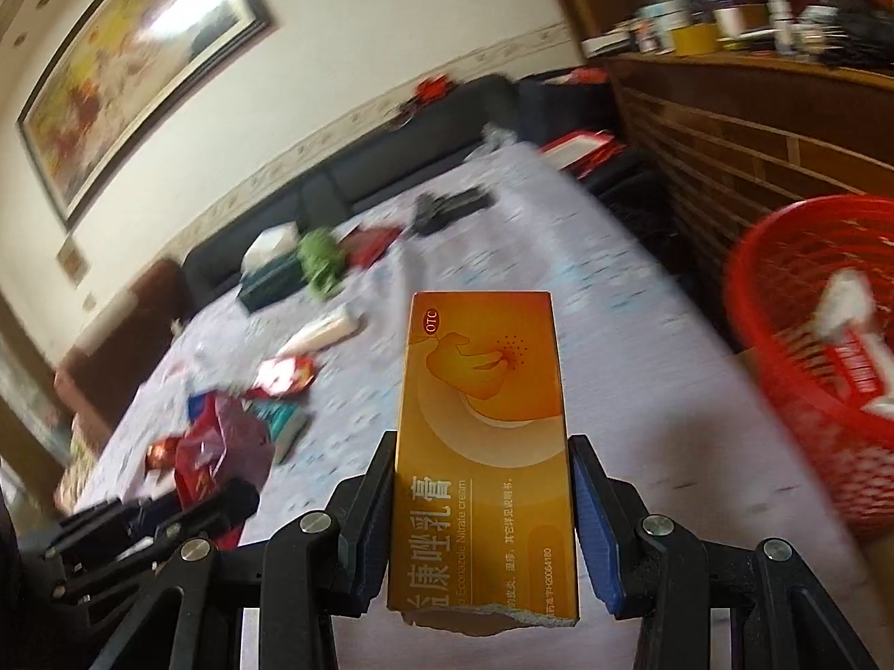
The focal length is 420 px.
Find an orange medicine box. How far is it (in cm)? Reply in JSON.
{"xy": [484, 560], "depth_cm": 8.8}
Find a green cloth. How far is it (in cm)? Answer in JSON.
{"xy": [321, 259], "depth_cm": 55.2}
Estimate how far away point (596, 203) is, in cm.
41.8
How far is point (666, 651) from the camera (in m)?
0.04
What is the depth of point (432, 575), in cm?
8.6
